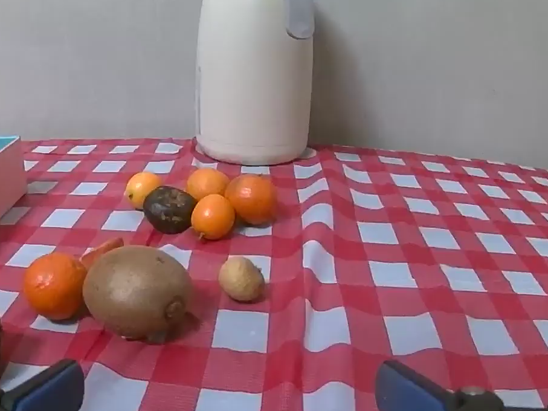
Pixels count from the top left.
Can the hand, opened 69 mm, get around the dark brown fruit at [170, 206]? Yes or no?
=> Yes.
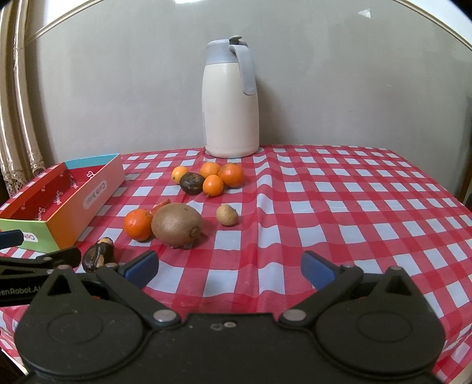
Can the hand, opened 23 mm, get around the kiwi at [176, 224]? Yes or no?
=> No.
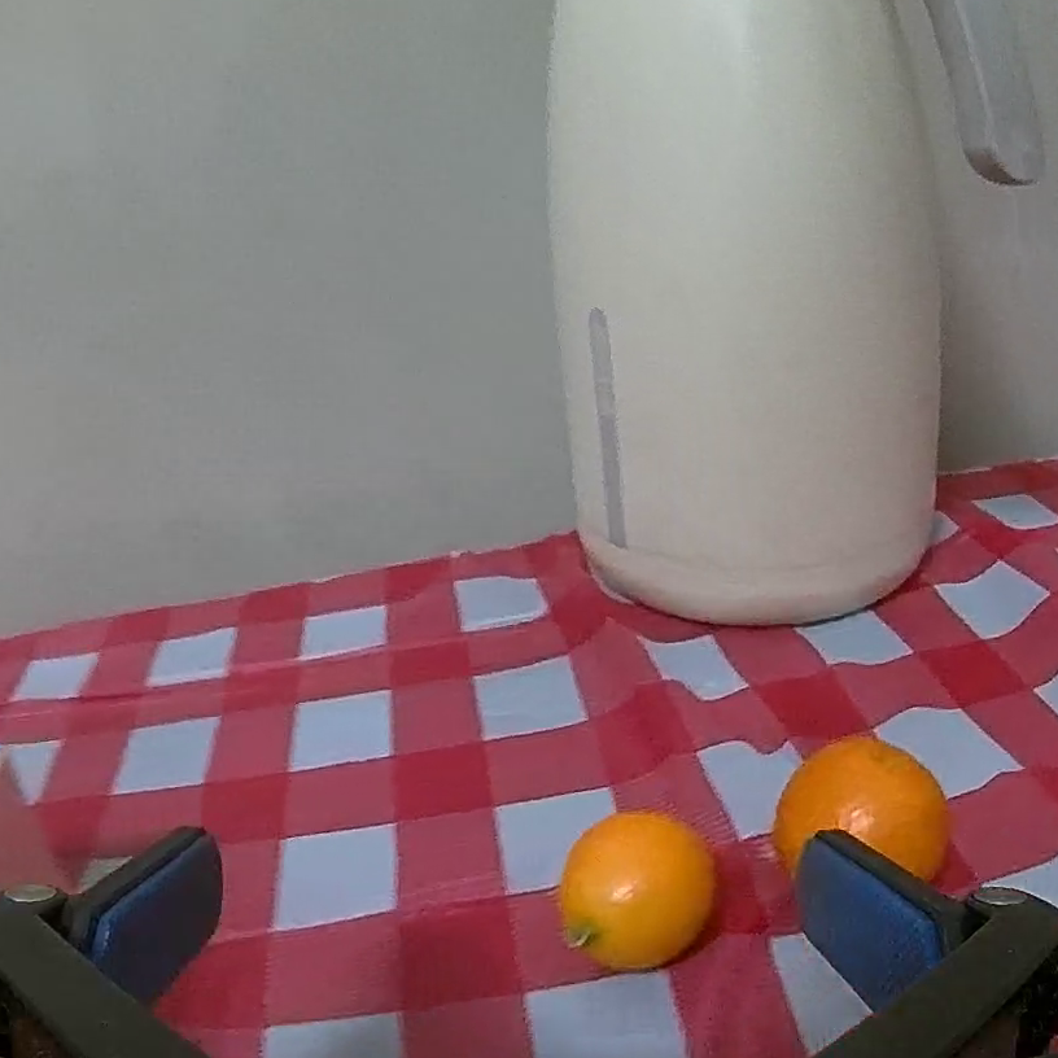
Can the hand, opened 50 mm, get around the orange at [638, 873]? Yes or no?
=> Yes.
